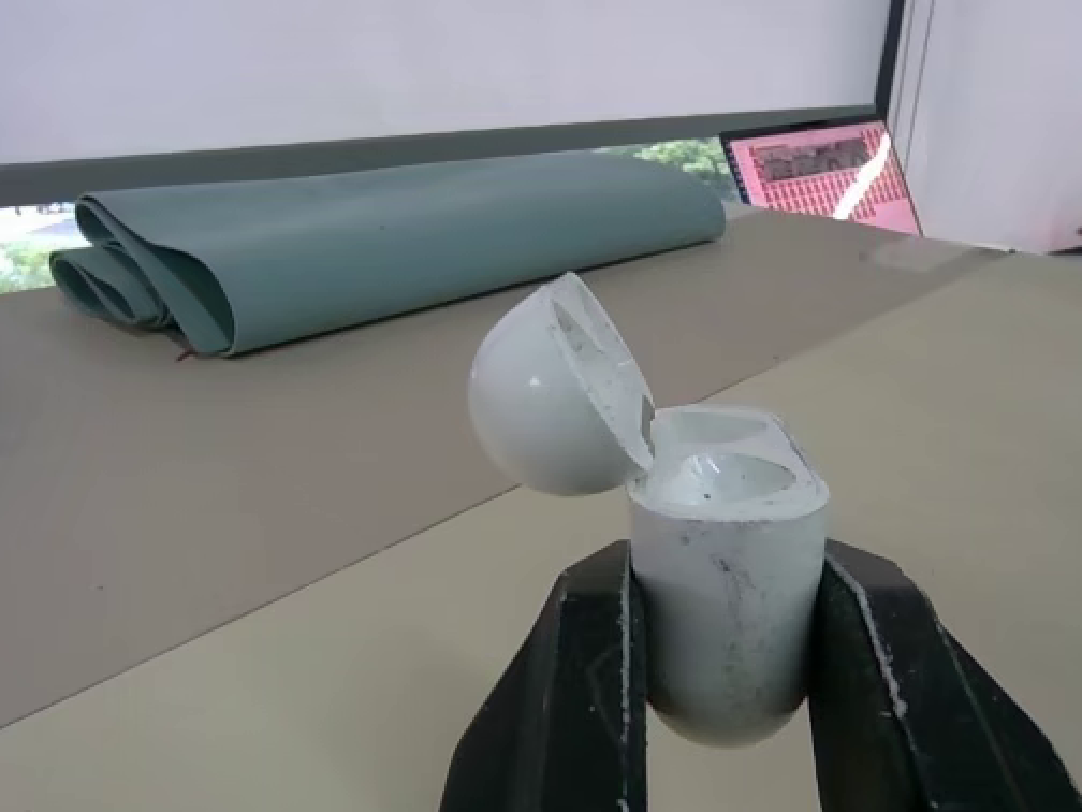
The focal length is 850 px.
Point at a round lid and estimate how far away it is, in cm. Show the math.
Location: (559, 402)
Edges: (509, 314), (606, 489)
Span in the image = sqrt((606 - 509)**2 + (489 - 314)**2) = 200 px
Actual span ~ 2.0 cm
Depth = focal length * actual span / span in the image = 850 * 2.0 / 200 = 8.5 cm
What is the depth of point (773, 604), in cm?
8.1
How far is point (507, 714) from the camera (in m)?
0.070
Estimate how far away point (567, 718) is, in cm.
6.6
